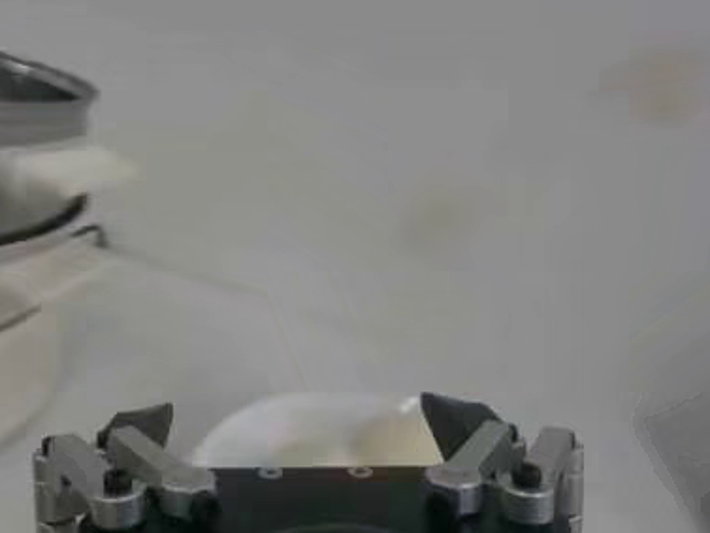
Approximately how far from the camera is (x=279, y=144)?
622 mm

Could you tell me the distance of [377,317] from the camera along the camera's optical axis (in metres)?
0.644

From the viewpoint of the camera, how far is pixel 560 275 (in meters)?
0.617

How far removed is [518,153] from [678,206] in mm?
146

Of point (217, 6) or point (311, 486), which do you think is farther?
point (217, 6)

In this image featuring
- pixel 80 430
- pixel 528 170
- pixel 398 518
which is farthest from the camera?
pixel 528 170

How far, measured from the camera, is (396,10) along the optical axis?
58.5 cm

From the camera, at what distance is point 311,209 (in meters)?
0.630

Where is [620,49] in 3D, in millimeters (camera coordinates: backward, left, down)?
(-572, -228, -188)

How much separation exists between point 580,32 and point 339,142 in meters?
0.231

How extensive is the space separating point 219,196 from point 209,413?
24.0 cm

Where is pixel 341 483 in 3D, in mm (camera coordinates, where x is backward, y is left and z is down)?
(-164, 4, 57)

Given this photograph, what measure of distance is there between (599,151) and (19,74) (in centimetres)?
48.8

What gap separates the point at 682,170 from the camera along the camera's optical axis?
58.7cm

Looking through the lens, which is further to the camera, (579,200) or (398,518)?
(579,200)

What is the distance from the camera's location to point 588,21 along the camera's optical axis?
570mm

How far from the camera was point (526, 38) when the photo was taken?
0.578 m

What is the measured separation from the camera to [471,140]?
60.0 centimetres

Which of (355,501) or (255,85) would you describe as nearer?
(355,501)

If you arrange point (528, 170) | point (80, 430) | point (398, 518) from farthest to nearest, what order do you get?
point (528, 170) > point (80, 430) > point (398, 518)

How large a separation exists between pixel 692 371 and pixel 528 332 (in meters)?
0.150

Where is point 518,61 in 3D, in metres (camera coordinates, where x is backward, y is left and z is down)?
(-0.582, -0.145, -0.185)

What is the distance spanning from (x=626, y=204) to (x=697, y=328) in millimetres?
134
